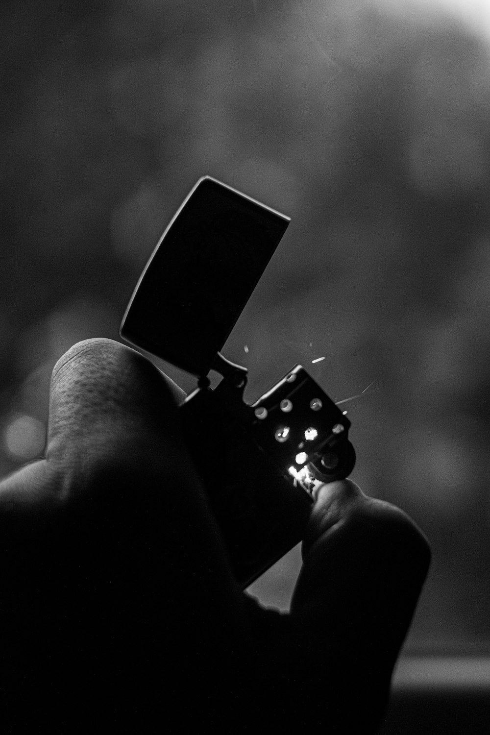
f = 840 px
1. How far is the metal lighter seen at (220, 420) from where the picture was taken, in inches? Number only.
7.0
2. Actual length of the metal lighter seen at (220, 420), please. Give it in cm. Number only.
7.8
